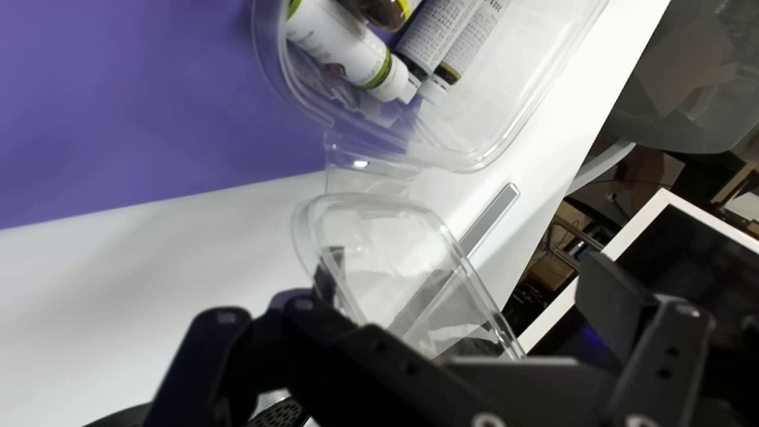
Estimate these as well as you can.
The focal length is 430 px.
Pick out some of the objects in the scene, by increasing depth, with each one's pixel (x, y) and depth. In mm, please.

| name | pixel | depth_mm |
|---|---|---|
| purple mat | [104, 104] | 162 |
| white bottle | [325, 29] | 178 |
| white bottle | [438, 24] | 222 |
| white bottle | [462, 53] | 243 |
| black monitor | [681, 252] | 446 |
| grey metal strip | [504, 200] | 462 |

